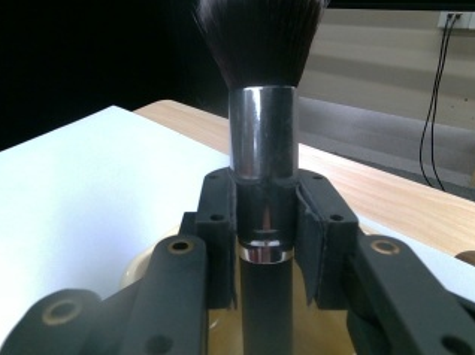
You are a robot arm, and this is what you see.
depth to the makeup brush at column 257, row 29 - 81 mm
grip width for the silver ferrule at column 262, row 112 - 19 mm
measured distance the makeup brush at column 257, row 29 to the silver ferrule at column 262, row 112 - 21 mm
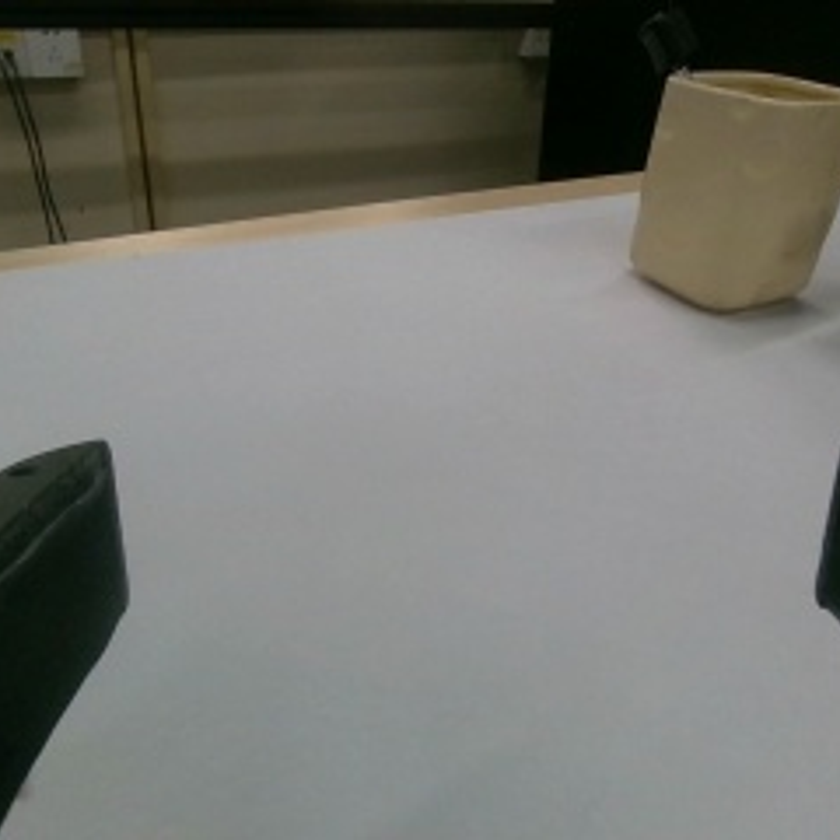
depth to the cup at column 757, row 131 - 355 mm
grip width for the cup at column 757, row 131 - 98 mm
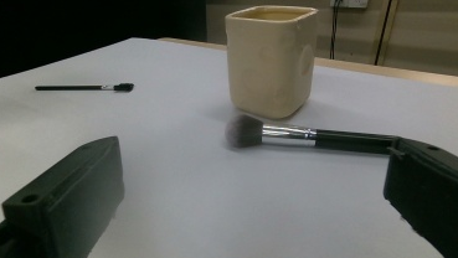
depth to the black-handled brush at column 247, row 130 - 259 mm
grip width for the cream square cup at column 271, row 31 - 95 mm
